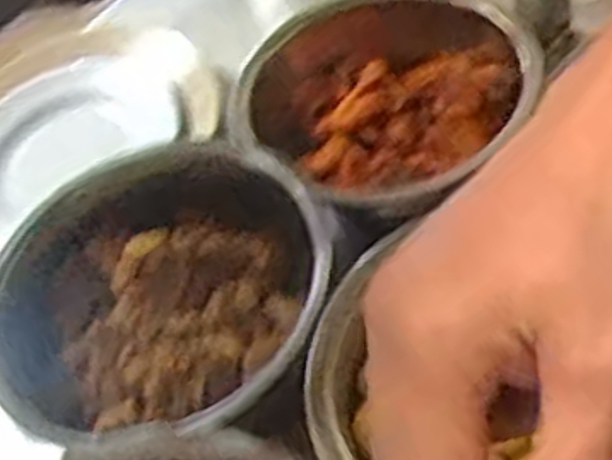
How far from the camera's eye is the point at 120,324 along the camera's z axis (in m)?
0.640

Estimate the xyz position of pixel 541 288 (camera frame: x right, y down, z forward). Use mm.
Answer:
(59, 15, 267)

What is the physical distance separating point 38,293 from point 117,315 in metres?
0.073

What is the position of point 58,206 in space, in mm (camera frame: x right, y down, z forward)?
(-151, -15, 666)

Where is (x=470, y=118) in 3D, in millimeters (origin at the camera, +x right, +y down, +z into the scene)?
(105, -70, 675)

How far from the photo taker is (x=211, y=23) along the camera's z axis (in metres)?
0.951

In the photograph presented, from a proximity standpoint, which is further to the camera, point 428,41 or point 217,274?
point 428,41

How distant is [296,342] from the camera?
558 mm

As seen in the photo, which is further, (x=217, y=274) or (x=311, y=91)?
(x=311, y=91)

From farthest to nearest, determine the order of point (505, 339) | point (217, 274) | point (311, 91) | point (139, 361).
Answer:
point (311, 91) → point (217, 274) → point (139, 361) → point (505, 339)

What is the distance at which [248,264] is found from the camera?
661 millimetres

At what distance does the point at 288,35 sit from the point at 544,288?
19.60 inches

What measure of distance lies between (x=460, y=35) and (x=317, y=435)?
1.310ft

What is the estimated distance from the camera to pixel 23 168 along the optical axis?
84.4cm

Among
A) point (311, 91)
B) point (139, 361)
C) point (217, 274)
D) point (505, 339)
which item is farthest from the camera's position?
point (311, 91)

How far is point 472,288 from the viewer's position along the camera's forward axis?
0.275 meters

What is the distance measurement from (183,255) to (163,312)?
40 millimetres

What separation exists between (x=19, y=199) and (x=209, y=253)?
0.264 metres

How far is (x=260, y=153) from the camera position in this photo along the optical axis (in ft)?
2.098

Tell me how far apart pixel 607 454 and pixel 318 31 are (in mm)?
511

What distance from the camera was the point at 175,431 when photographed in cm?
53.8

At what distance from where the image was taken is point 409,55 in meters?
0.794
